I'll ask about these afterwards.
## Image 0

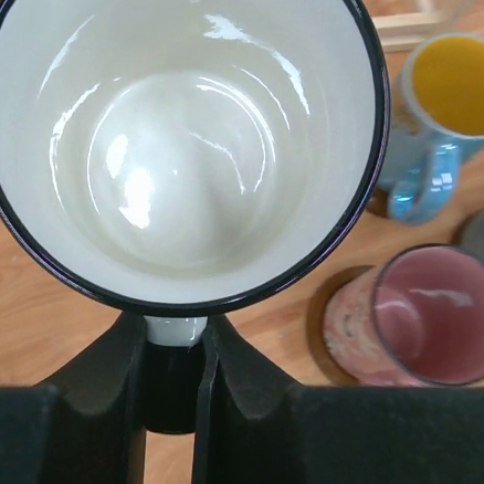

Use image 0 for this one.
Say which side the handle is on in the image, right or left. right
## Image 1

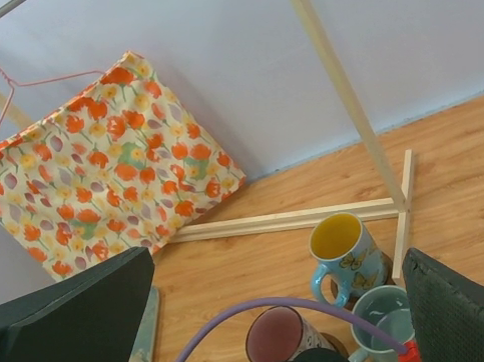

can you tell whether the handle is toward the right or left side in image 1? right
